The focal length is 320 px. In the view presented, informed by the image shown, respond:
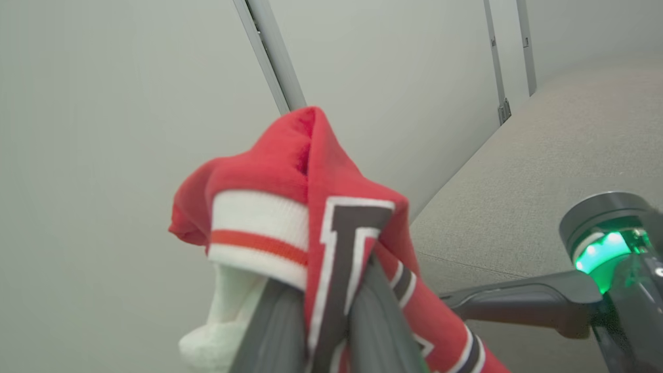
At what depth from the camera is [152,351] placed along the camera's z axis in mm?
528

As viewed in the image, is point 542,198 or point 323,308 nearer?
point 323,308

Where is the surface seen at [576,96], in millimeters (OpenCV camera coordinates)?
(583, -213, 738)

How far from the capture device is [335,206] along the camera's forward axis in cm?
7.4

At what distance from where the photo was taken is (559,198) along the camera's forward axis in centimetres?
45.4

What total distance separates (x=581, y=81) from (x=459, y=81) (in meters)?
0.442

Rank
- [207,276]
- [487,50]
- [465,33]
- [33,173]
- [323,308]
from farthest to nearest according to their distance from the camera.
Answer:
[487,50] > [465,33] > [207,276] > [33,173] > [323,308]

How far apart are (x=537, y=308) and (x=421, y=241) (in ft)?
1.388

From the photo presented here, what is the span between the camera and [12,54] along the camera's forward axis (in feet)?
1.311

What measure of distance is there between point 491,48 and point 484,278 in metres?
1.293

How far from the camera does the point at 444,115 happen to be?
3.726 ft

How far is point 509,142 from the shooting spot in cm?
67.9

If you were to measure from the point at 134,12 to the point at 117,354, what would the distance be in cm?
54.3

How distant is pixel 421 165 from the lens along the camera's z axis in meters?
1.061

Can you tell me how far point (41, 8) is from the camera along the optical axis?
416mm

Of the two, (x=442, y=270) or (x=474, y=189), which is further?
(x=474, y=189)

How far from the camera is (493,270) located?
1.389 feet

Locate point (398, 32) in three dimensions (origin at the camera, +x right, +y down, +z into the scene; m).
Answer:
(0.199, -0.453, 0.938)

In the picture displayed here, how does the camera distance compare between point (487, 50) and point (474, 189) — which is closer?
point (474, 189)

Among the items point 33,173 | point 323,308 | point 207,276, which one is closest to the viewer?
point 323,308

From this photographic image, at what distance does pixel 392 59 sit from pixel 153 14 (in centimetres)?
62.6

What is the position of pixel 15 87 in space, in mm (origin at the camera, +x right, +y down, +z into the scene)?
(-414, -130, 403)

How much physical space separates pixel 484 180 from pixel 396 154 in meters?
0.392
